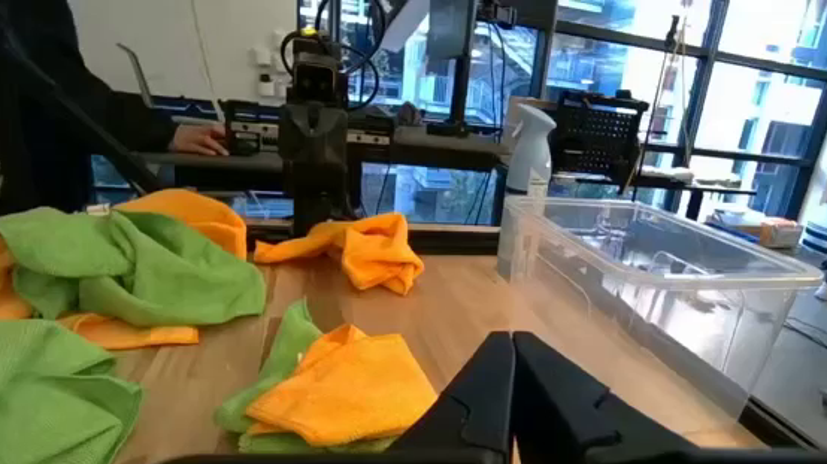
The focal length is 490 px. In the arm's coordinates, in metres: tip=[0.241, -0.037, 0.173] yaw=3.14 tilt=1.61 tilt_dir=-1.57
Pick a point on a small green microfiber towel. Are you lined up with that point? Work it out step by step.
Small green microfiber towel: at (61, 409)
Where the gripper would land if it went straight down: below the picture
Offset right in the picture: about -0.255 m
Offset up in the picture: about 0.167 m
Picture right, in the arm's axes = (cos(yaw), sin(yaw)) = (cos(3.14), sin(3.14)) = (-1.000, 0.002)
Picture up, in the arm's axes = (-sin(yaw), cos(yaw)) = (-0.002, -1.000)
Move = offset right * picture right + offset up * picture up = -0.255 * (-1.000, 0.002) + 0.167 * (-0.002, -1.000) = (0.255, -0.168) m
Goal = tip + move = (0.241, -0.037) + (0.255, -0.168) = (0.496, -0.205) m
Distance to move = sqrt(0.255^2 + (-0.168)^2) = 0.305 m
Lined up (within 0.02 m)? 0.305 >= 0.02, so no
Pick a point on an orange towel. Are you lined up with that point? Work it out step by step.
Orange towel: at (357, 394)
Where the gripper would land if it went straight down: below the picture
Offset right in the picture: about -0.068 m
Offset up in the picture: about 0.176 m
Picture right, in the arm's axes = (cos(yaw), sin(yaw)) = (cos(3.14), sin(3.14)) = (-1.000, 0.002)
Picture up, in the arm's axes = (-sin(yaw), cos(yaw)) = (-0.002, -1.000)
Move = offset right * picture right + offset up * picture up = -0.068 * (-1.000, 0.002) + 0.176 * (-0.002, -1.000) = (0.068, -0.176) m
Goal = tip + move = (0.241, -0.037) + (0.068, -0.176) = (0.309, -0.213) m
Distance to move = sqrt(0.068^2 + (-0.176)^2) = 0.189 m
Lined up (within 0.02 m)? 0.189 >= 0.02, so no
